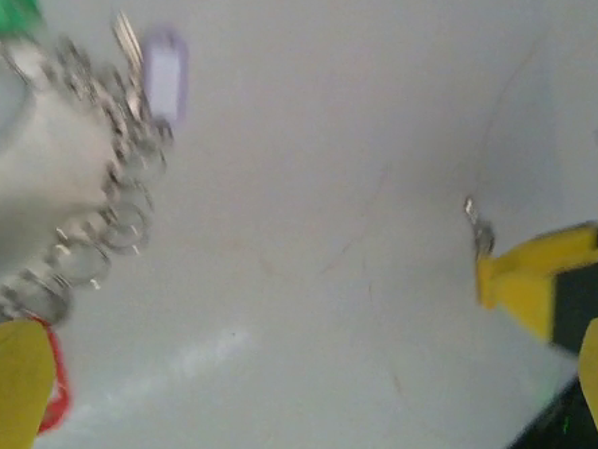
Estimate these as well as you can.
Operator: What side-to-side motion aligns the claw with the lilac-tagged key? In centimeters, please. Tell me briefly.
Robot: 7.1 centimetres left or so.
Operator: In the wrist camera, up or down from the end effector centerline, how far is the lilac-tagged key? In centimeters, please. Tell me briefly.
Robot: I'd say 0.6 centimetres up.
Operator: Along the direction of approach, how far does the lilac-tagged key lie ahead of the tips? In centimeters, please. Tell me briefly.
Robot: Close to 17.9 centimetres.
